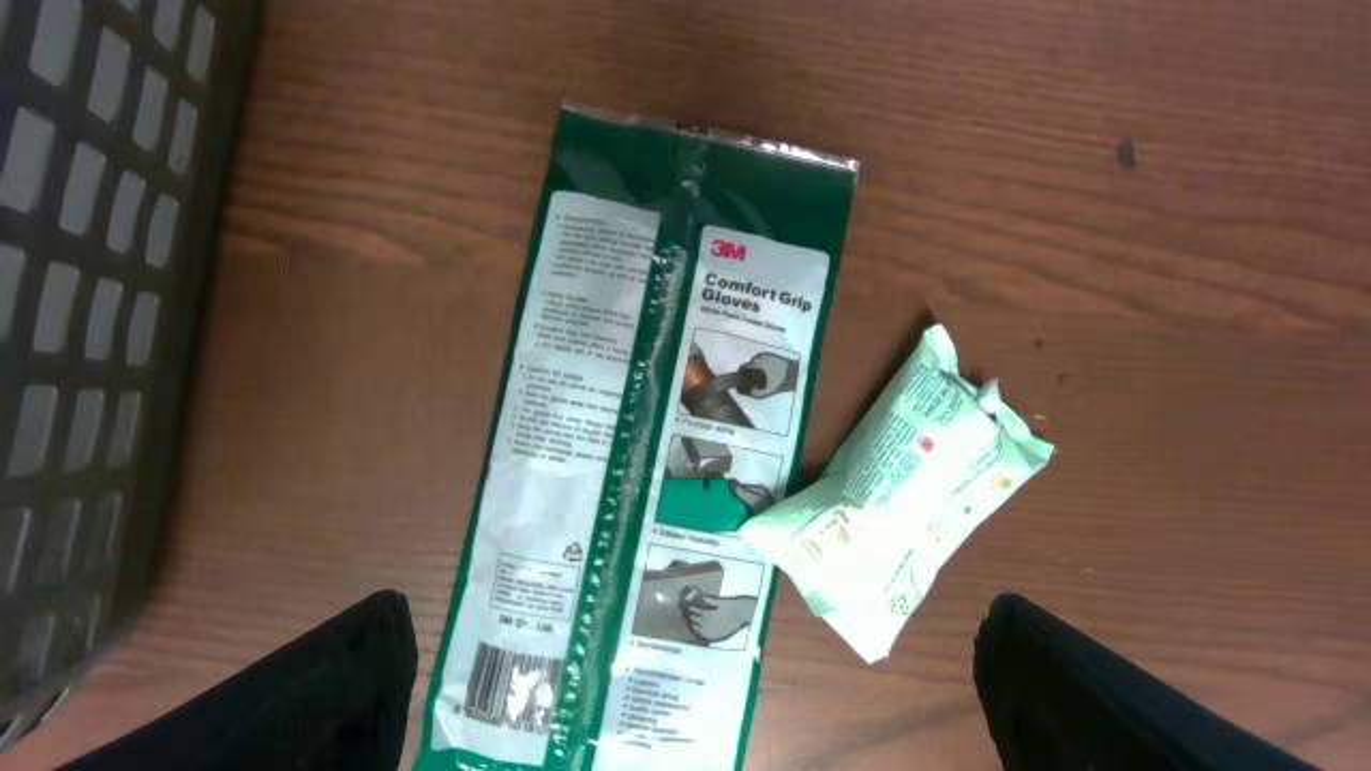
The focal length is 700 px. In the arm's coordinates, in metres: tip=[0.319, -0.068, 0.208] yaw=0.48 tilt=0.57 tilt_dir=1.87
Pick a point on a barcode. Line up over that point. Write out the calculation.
Barcode: at (510, 686)
Where the gripper would land: (633, 515)
Error right in the picture: about -0.048 m
Error up in the picture: about -0.069 m
Picture right, in the arm's axes = (cos(yaw), sin(yaw)) = (cos(0.48), sin(0.48)) = (0.887, 0.462)
Picture up, in the arm's axes = (-sin(yaw), cos(yaw)) = (-0.462, 0.887)
Move = error right * picture right + error up * picture up = -0.048 * (0.887, 0.462) + (-0.069) * (-0.462, 0.887) = (-0.011, -0.083) m
Target = tip + move = (0.319, -0.068) + (-0.011, -0.083) = (0.308, -0.151) m
Length of the move = sqrt((-0.011)^2 + (-0.083)^2) = 0.084 m
Lined up to begin with (within 0.02 m)? 0.084 >= 0.02, so no
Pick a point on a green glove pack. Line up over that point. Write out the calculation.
Green glove pack: at (596, 671)
Where the gripper would land: (633, 515)
Error right in the picture: about -0.014 m
Error up in the picture: about -0.064 m
Picture right, in the arm's axes = (cos(yaw), sin(yaw)) = (cos(0.48), sin(0.48)) = (0.887, 0.462)
Picture up, in the arm's axes = (-sin(yaw), cos(yaw)) = (-0.462, 0.887)
Move = error right * picture right + error up * picture up = -0.014 * (0.887, 0.462) + (-0.064) * (-0.462, 0.887) = (0.017, -0.063) m
Target = tip + move = (0.319, -0.068) + (0.017, -0.063) = (0.336, -0.131) m
Length of the move = sqrt(0.017^2 + (-0.063)^2) = 0.065 m
Lined up to begin with (within 0.02 m)? 0.065 >= 0.02, so no
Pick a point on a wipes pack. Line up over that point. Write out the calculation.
Wipes pack: at (939, 452)
Where the gripper would land: (633, 515)
Error right in the picture: about 0.124 m
Error up in the picture: about 0.027 m
Picture right, in the arm's axes = (cos(yaw), sin(yaw)) = (cos(0.48), sin(0.48)) = (0.887, 0.462)
Picture up, in the arm's axes = (-sin(yaw), cos(yaw)) = (-0.462, 0.887)
Move = error right * picture right + error up * picture up = 0.124 * (0.887, 0.462) + 0.027 * (-0.462, 0.887) = (0.098, 0.081) m
Target = tip + move = (0.319, -0.068) + (0.098, 0.081) = (0.417, 0.013) m
Length of the move = sqrt(0.098^2 + 0.081^2) = 0.127 m
Lined up to begin with (within 0.02 m)? 0.127 >= 0.02, so no
